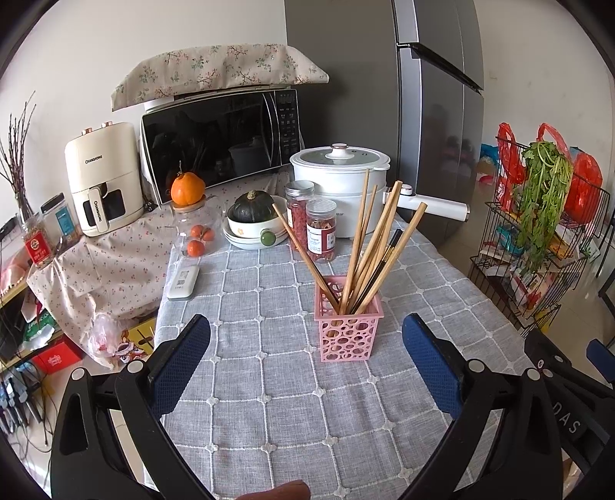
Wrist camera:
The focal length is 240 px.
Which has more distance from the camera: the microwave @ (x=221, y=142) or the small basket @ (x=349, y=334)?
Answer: Seen from the camera, of the small basket @ (x=349, y=334) and the microwave @ (x=221, y=142) the further one is the microwave.
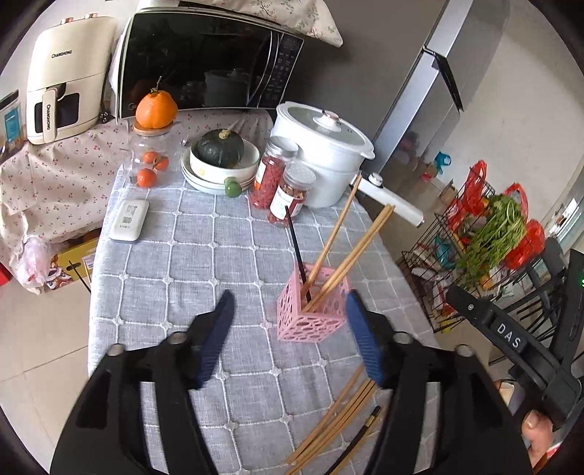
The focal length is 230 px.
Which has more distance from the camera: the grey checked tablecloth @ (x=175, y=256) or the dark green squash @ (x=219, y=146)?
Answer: Seen from the camera, of the dark green squash @ (x=219, y=146) and the grey checked tablecloth @ (x=175, y=256) the further one is the dark green squash.
